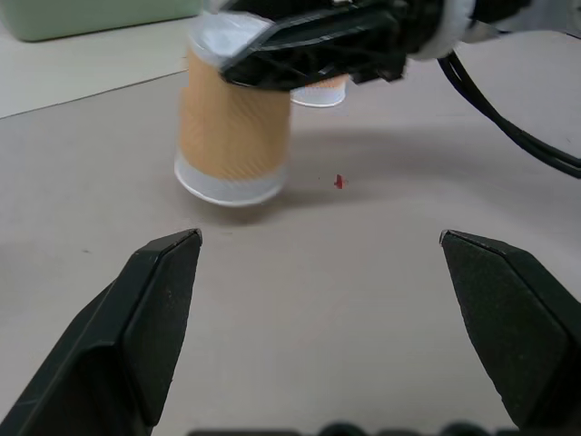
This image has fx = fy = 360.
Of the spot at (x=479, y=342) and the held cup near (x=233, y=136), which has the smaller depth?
spot at (x=479, y=342)

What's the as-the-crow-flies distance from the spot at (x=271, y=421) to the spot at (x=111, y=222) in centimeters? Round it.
15

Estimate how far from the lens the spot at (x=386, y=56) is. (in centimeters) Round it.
16

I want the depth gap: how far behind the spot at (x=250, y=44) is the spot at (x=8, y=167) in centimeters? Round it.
11

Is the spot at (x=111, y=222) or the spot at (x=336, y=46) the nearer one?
spot at (x=336, y=46)

